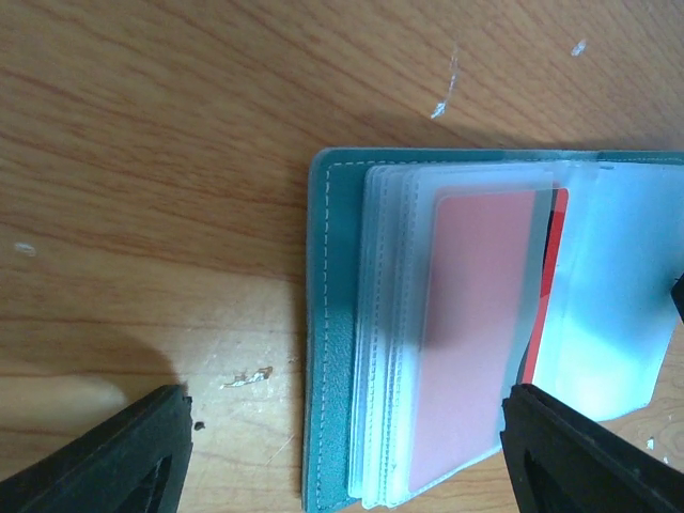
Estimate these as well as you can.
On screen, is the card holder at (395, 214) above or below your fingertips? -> Above.
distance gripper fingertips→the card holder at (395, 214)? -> 46 mm.
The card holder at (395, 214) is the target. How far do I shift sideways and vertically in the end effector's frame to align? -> Right by 11 mm, then up by 41 mm.
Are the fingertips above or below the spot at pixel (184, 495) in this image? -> Above.
